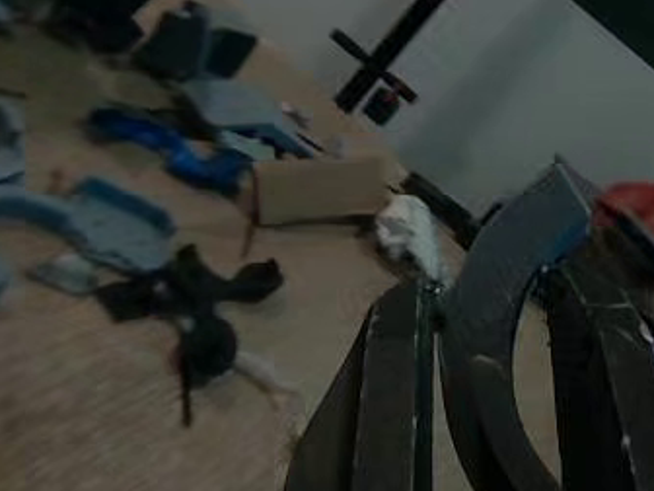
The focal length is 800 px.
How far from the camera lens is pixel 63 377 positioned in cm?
27.1

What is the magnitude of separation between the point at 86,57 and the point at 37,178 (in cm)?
17.1

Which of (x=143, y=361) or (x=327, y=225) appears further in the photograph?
(x=327, y=225)

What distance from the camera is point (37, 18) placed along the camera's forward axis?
48.4 cm

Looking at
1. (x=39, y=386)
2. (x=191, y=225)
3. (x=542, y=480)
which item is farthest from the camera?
(x=191, y=225)

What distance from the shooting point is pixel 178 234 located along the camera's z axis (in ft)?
1.288

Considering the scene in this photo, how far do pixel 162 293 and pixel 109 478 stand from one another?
0.105 m

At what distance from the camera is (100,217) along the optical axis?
1.173 feet

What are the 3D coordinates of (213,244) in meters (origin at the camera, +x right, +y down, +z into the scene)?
(-0.056, 0.000, 0.409)

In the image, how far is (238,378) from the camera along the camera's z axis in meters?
0.328

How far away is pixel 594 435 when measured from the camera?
79mm

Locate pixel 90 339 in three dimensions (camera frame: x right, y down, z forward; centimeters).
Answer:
(-8.2, 3.3, 29.2)

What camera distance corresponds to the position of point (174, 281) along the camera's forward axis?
35.0cm

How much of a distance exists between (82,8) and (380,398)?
49.7cm

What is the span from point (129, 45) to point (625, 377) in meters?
0.510

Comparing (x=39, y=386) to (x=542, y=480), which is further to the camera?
(x=39, y=386)

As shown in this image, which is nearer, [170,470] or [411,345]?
[411,345]

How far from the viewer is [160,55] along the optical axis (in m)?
0.550

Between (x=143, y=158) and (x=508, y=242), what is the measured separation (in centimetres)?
36.0

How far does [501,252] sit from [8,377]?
0.197 m

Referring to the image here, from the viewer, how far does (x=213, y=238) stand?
0.415 meters

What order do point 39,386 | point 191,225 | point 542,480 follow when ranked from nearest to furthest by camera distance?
point 542,480
point 39,386
point 191,225

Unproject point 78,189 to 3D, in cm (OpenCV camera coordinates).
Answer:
(-11.0, -2.5, 36.6)
